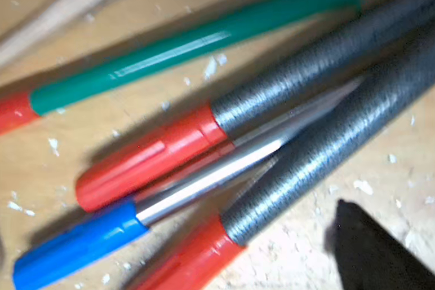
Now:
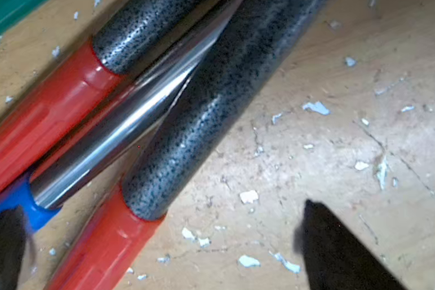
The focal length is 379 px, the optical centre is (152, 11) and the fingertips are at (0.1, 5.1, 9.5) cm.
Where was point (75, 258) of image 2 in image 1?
[170, 266]
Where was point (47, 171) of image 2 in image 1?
[151, 196]
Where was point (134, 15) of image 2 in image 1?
[248, 93]
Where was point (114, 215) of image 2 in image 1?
[212, 236]
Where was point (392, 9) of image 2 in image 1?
[425, 128]
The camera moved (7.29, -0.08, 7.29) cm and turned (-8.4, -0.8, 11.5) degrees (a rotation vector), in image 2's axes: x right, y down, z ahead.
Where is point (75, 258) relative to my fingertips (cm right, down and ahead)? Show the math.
Match in image 1: (170, 266)
Lens distortion: small
Without the rotation = (170, 266) rotated by (8.4, 0.8, -11.5) degrees = (215, 184)
Shift in x = 215 - 75 = 140 px
Pixels from centre = 215 - 152 = 63 px
Depth = (focal length * move right - pixels from centre * move ahead) / shift = (379 * 7.29 - 63 * 7.29) / 140 = (2762.91 - 459.27) / 140 = 2303.64 / 140 = 16.5 cm
Right of the camera ≈ -3.4 cm
Down from the camera ≈ 10.1 cm
From the fingertips = (right, down, depth) - fingertips = (-3.4, 10.1, 16.5) - (0.1, 5.1, 9.5) = (-3.5, 5.0, 7.0) cm
Between the fingers? no
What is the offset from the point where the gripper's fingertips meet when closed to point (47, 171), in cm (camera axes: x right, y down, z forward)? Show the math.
Match in image 1: (151, 196)
Lens distortion: small
Without the rotation = (151, 196) rotated by (8.4, 0.8, -11.5) degrees = (186, 128)
Shift in x = 186 - 47 = 139 px
Pixels from centre = 186 - 152 = 34 px
Depth = (focal length * move right - pixels from centre * move ahead) / shift = (379 * 7.29 - 34 * 7.29) / 139 = (2762.91 - 247.86) / 139 = 2515.05 / 139 = 18.1 cm
Right of the camera ≈ -5.0 cm
Down from the camera ≈ 7.2 cm
From the fingertips = (right, down, depth) - fingertips = (-5.0, 7.2, 18.1) - (0.1, 5.1, 9.5) = (-5.1, 2.1, 8.6) cm
Between the fingers? no
